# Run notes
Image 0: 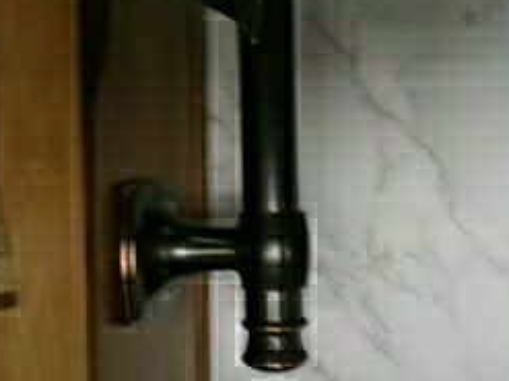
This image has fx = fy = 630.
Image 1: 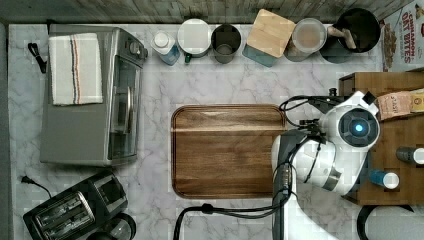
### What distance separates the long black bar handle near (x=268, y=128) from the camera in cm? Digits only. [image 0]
22.9

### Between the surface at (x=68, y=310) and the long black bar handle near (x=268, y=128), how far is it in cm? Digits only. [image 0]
9.0

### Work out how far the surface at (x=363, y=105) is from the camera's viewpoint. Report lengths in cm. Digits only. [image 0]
30.3

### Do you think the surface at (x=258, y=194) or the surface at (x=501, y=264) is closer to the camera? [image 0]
surface at (x=258, y=194)

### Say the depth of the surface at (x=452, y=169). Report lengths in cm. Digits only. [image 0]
29.4

